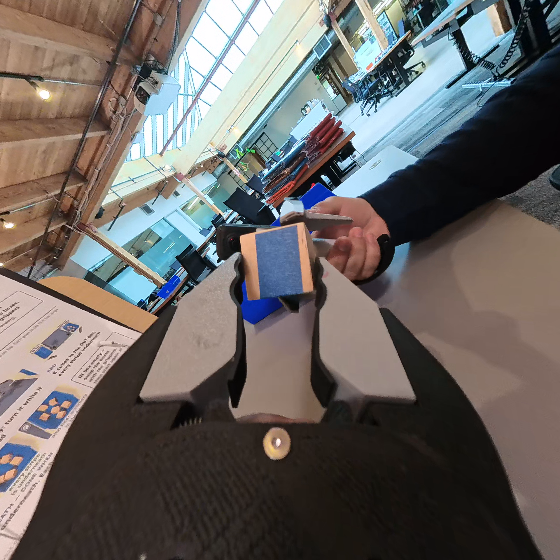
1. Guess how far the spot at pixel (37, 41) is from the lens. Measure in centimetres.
220.3 cm or so.
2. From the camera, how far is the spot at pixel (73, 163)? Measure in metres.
About 3.606 m.
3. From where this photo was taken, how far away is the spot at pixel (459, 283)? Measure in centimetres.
Its depth is about 23.2 cm.
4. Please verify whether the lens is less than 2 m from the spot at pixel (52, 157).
no
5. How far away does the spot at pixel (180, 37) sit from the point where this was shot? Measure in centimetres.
It's 329.4 cm away.
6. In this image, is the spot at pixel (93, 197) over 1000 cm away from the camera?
no
